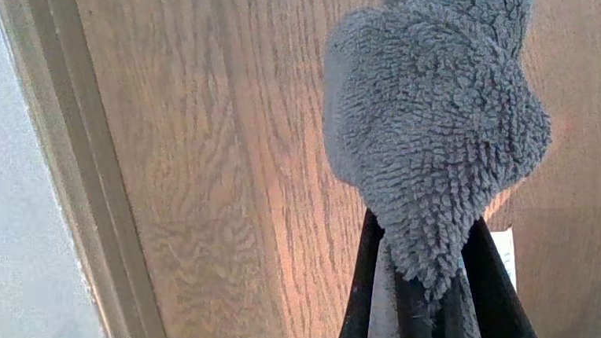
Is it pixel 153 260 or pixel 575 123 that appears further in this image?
pixel 153 260

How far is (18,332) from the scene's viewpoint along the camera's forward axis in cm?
39.1

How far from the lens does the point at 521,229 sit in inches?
18.59

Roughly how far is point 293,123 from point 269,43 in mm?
69

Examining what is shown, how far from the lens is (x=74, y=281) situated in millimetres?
452

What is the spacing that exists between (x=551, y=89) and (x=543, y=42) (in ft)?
0.133

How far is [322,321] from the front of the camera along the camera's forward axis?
1.744ft

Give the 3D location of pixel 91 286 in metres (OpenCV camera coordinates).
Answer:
(-0.179, 0.104, 0.467)

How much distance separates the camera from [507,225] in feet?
1.554

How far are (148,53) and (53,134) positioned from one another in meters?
0.100

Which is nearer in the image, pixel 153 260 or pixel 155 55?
pixel 155 55

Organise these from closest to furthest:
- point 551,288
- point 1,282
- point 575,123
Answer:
point 1,282
point 575,123
point 551,288

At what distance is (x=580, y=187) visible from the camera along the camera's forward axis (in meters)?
0.450

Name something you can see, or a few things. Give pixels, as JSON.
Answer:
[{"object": "cloth", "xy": [429, 109]}]

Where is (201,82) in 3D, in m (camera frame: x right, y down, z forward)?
(-0.082, -0.073, 0.466)

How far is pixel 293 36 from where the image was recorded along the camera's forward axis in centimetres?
44.4

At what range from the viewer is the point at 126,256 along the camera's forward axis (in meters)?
0.502

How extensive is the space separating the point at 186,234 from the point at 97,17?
0.202 m
